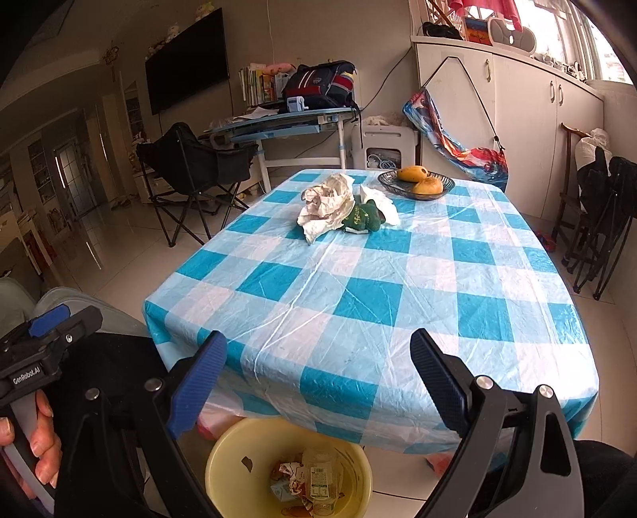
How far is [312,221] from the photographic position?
0.312 metres

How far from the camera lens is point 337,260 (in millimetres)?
272

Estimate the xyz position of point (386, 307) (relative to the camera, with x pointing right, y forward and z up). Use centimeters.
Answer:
(6.0, 20.8, -3.5)

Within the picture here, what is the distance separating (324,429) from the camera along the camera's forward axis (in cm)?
22.9

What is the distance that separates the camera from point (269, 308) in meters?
0.221

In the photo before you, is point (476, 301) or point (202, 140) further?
point (202, 140)

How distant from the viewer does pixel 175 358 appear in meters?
0.253

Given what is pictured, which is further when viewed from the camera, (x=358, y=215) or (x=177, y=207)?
(x=177, y=207)

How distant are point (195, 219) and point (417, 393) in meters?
1.724

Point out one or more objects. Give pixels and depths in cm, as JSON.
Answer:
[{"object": "yellow bin", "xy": [238, 458], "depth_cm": 28.1}, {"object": "blue-checked table", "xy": [370, 302], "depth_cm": 21.6}, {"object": "green wrapper", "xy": [361, 217], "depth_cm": 31.0}]

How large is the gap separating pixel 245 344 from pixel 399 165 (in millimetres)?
1288

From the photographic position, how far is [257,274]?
26.5cm

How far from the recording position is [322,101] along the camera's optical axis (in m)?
0.941

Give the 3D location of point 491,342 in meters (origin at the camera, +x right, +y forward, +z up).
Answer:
(0.140, 0.156, -0.060)

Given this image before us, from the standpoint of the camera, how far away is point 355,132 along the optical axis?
3.810 ft

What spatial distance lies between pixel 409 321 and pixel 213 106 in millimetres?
2193

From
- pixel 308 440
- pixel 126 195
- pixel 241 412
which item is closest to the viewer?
pixel 241 412

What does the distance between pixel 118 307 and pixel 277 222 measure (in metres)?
1.109
